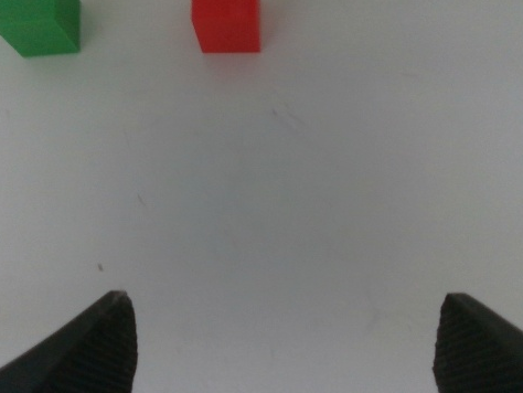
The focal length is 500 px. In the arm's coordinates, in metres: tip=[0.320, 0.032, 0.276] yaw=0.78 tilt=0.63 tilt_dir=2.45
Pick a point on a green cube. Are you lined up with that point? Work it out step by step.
Green cube: at (38, 22)
Going straight down, the gripper lands at: (295, 331)
Gap right in the image ≈ -0.196 m
Gap up in the image ≈ 0.229 m
Image right, in the arm's axes = (cos(yaw), sin(yaw)) = (cos(0.78), sin(0.78)) = (0.711, 0.703)
Image up, in the arm's axes = (-sin(yaw), cos(yaw)) = (-0.703, 0.711)
Move = gap right * image right + gap up * image up = -0.196 * (0.711, 0.703) + 0.229 * (-0.703, 0.711) = (-0.300, 0.025) m
New position = tip + move = (0.320, 0.032) + (-0.300, 0.025) = (0.020, 0.057) m
Distance to move = sqrt((-0.300)^2 + 0.025^2) = 0.301 m
Lined up (within 0.02 m)? 0.301 >= 0.02, so no
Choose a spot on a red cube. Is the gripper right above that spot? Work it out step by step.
Red cube: at (227, 22)
Going straight down, the gripper lands at: (295, 331)
Gap right in the image ≈ -0.049 m
Gap up in the image ≈ 0.227 m
Image right, in the arm's axes = (cos(yaw), sin(yaw)) = (cos(0.78), sin(0.78)) = (0.711, 0.703)
Image up, in the arm's axes = (-sin(yaw), cos(yaw)) = (-0.703, 0.711)
Move = gap right * image right + gap up * image up = -0.049 * (0.711, 0.703) + 0.227 * (-0.703, 0.711) = (-0.194, 0.127) m
New position = tip + move = (0.320, 0.032) + (-0.194, 0.127) = (0.126, 0.159) m
Distance to move = sqrt((-0.194)^2 + 0.127^2) = 0.232 m
Lined up (within 0.02 m)? 0.232 >= 0.02, so no
